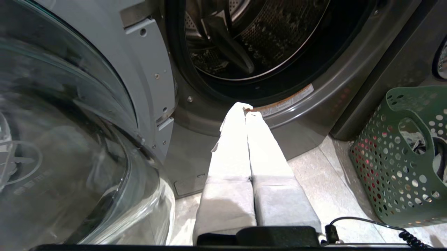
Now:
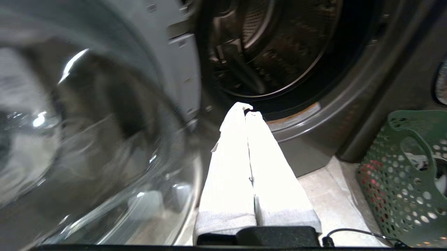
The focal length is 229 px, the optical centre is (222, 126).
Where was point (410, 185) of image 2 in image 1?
[406, 167]
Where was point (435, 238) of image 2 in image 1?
[427, 218]
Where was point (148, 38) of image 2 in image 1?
[94, 30]
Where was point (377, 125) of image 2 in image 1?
[373, 103]
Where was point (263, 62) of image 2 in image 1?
[252, 37]
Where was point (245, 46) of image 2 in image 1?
[231, 19]
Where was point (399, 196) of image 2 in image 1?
[394, 177]
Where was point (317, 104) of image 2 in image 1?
[310, 86]
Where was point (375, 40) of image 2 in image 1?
[377, 11]
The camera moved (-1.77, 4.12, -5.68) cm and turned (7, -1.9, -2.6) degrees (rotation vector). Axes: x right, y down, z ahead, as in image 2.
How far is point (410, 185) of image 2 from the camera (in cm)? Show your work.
In image 1: (406, 167)
Lens distortion: small
With the camera's turn undone = (406, 167) rotated by (-7, 1.9, 2.6) degrees = (422, 207)
Parallax in y = 207 − 185 = 22 px
Pixels from centre = 207 − 126 = 81 px
Depth = (focal length × move down − pixels from centre × move ahead) / parallax = (229 × 4.12 − 81 × (-5.68)) / 22 = (943.48 − (-460.08)) / 22 = 1403.56 / 22 = 63.8 cm
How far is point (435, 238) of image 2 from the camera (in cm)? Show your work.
In image 1: (427, 218)
Lens distortion: small
With the camera's turn undone = (427, 218) rotated by (-7, 1.9, 2.6) degrees = (449, 267)
Parallax in y = 267 − 238 = 29 px
Pixels from centre = 267 − 126 = 141 px
Depth = (focal length × move down − pixels from centre × move ahead) / parallax = (229 × 4.12 − 141 × (-5.68)) / 29 = (943.48 − (-800.88)) / 29 = 1744.36 / 29 = 60.2 cm
